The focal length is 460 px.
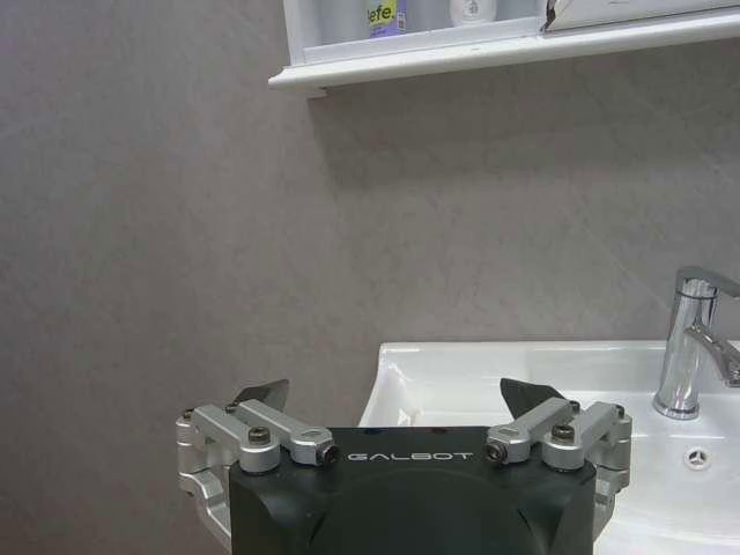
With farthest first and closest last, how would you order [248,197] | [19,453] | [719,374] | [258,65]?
[19,453] > [248,197] > [258,65] > [719,374]

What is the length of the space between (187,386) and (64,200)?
371mm

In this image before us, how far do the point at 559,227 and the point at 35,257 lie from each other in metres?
0.849

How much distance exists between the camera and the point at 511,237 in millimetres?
619

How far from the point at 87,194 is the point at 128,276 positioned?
145 millimetres

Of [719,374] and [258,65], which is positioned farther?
[258,65]

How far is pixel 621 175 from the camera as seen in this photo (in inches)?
22.45

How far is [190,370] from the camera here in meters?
0.788

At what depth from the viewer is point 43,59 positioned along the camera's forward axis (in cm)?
66.3

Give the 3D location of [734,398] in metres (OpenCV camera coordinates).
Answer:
(0.479, 0.153, 0.590)

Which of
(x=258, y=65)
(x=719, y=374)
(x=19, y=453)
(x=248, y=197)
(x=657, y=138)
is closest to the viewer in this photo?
(x=719, y=374)

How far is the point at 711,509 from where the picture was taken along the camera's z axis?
529 mm

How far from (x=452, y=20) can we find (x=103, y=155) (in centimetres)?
55.1

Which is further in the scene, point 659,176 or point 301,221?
point 301,221

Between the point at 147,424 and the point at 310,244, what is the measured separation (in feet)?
1.617

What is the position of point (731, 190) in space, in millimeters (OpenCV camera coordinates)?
(444, -115, 553)

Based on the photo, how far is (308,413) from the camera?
0.771 metres

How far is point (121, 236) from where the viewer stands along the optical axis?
0.731 m

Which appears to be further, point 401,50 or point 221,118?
point 221,118

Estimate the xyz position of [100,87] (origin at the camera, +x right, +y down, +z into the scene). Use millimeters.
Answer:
(-404, -290, 661)

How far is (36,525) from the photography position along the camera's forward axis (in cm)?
99.0

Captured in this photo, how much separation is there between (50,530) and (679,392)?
49.08 inches

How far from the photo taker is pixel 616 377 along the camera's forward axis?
24.42 inches
